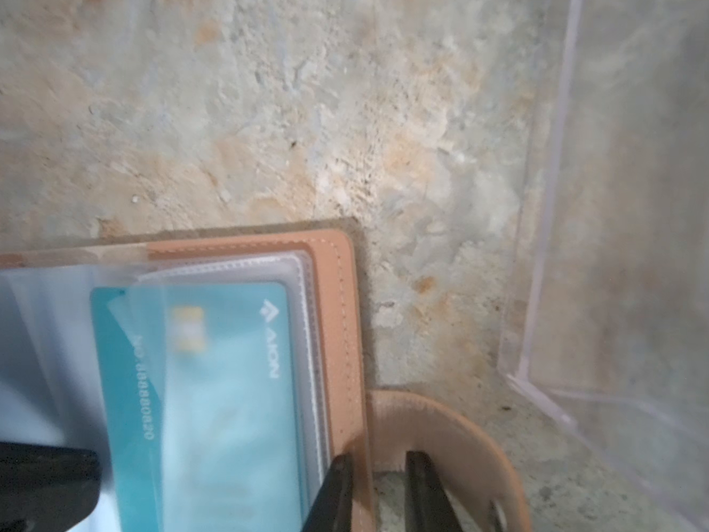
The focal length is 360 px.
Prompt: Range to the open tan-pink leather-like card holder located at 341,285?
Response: 9.5 cm.

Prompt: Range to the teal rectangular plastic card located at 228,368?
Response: 10.3 cm.

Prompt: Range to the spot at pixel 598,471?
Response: 8.9 cm.

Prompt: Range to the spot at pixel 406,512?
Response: 8.9 cm.

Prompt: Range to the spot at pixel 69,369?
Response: 11.6 cm.

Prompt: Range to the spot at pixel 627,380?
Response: 8.4 cm.

